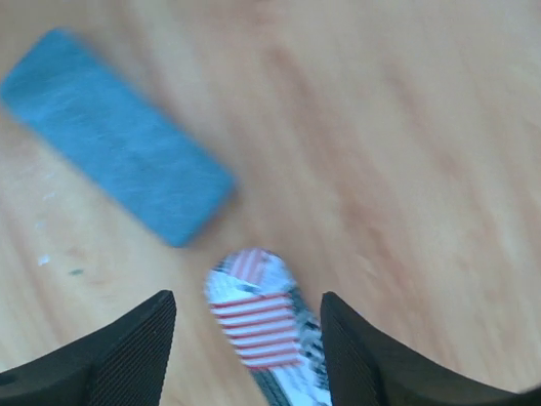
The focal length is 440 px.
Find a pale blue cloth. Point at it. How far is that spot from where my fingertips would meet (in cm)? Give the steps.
Where the fingertips would meet: at (245, 301), depth ~ 14.9 cm
Pale blue cloth: at (64, 92), depth ~ 29.0 cm
Forward = object depth - fingertip depth = 29.0 - 14.9 = 14.1 cm
Right of the fingertips ~ -12.6 cm
Down from the fingertips ~ -11.9 cm
Total distance = sqrt(forward**2 + right**2 + down**2) = sqrt(14.1**2 + (-12.6)**2 + (-11.9)**2) = 22.3 cm
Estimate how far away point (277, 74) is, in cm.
33.9
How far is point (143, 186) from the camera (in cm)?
29.7
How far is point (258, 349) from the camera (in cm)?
30.6
